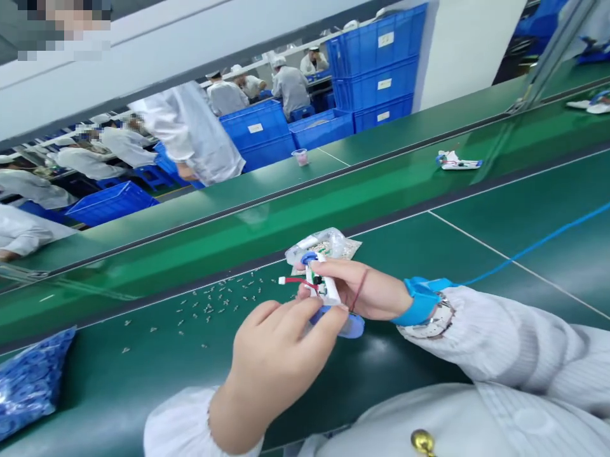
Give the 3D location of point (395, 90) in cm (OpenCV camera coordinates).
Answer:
(72.7, -148.5, 168.7)

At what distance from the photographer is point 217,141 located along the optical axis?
1.071 m

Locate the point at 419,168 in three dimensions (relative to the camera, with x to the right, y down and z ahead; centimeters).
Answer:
(37.7, -26.4, 69.4)

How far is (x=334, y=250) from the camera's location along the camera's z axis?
0.415 meters

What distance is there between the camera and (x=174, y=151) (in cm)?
95.2

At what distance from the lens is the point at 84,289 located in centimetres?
69.4

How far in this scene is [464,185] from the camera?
1.891 feet

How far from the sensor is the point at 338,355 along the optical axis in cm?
47.2

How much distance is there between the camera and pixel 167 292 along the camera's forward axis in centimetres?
55.8

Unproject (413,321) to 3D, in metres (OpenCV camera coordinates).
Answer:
(0.101, 0.116, 0.196)

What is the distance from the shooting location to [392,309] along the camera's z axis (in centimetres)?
19.1

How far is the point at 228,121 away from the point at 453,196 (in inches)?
65.46

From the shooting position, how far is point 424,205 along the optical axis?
54.7cm
